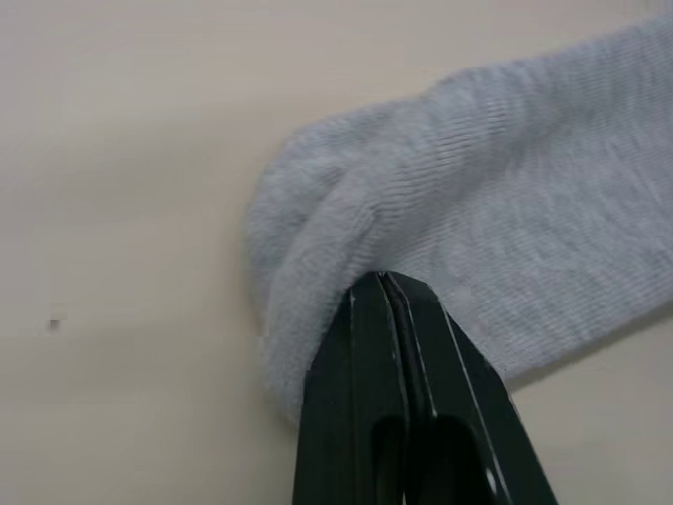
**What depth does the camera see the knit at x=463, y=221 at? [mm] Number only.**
95

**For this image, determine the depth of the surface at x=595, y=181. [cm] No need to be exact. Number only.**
10

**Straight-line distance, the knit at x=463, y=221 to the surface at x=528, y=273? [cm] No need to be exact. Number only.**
2

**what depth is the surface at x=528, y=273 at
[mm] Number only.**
95

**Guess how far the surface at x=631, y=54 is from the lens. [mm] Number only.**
102

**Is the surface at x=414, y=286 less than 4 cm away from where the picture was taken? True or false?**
false

